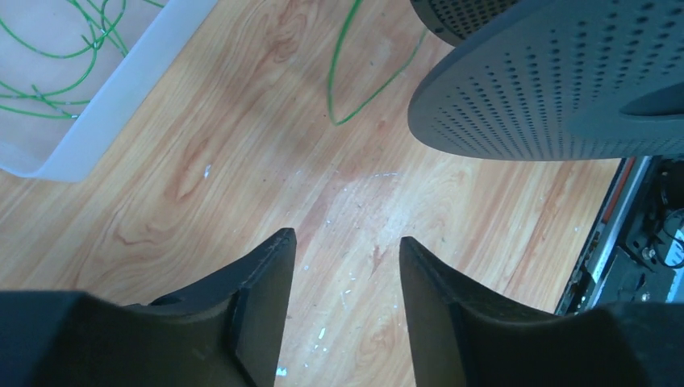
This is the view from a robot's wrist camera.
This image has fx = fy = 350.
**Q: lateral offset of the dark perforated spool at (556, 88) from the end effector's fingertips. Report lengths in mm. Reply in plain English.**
The sideways correction needed to align the end effector with the dark perforated spool at (556, 88) is 52 mm to the right.

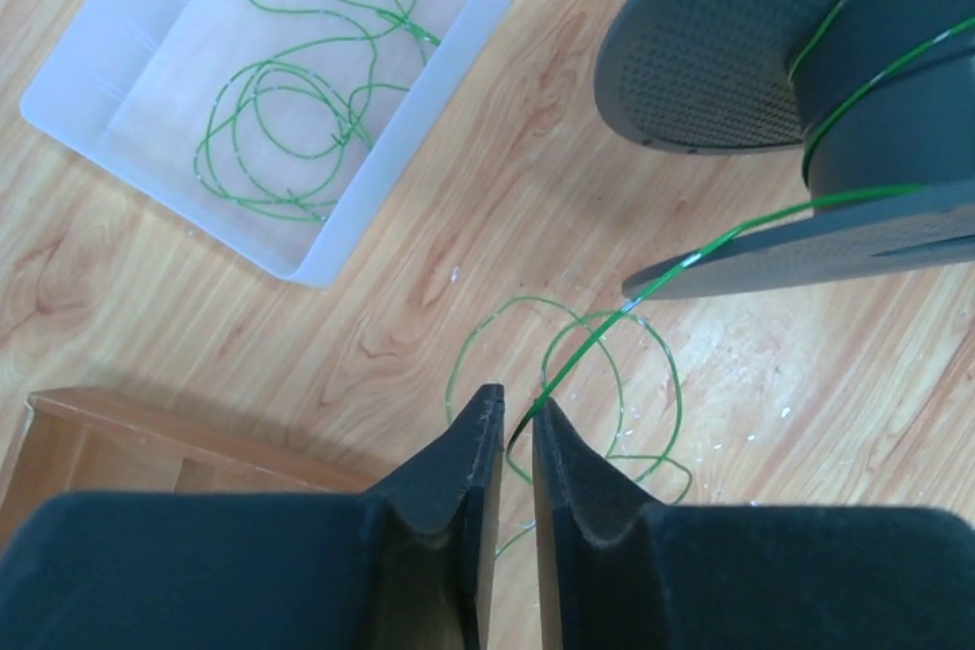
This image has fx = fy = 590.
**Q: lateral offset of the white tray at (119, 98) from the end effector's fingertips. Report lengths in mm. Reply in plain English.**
The sideways correction needed to align the end effector with the white tray at (119, 98) is 247 mm to the left.

